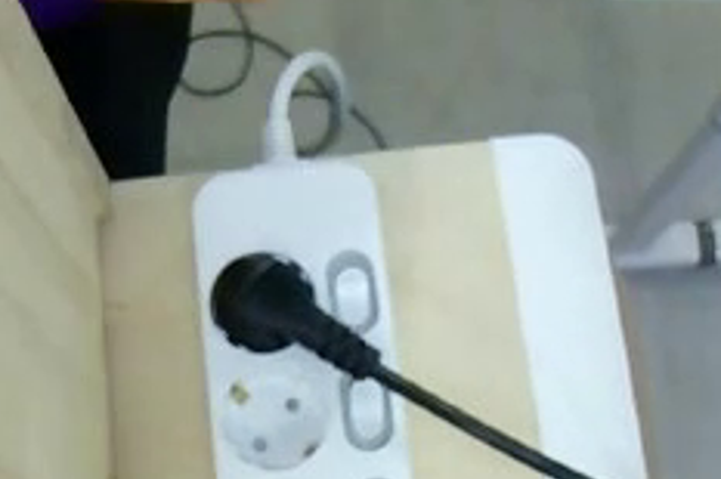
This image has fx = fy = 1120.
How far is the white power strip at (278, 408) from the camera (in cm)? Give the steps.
Real size ≈ 6.5 cm
Opposite edges: (210, 416), (392, 396)
Size in pixels = √((392 - 210)² + (416 - 396)²) = 183 px
Distance from the camera = focal length · real size / size in pixels = 1120 · 6.5 / 183 = 39.8 cm
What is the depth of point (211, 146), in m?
1.442
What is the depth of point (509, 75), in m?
1.476
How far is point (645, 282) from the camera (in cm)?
144.6
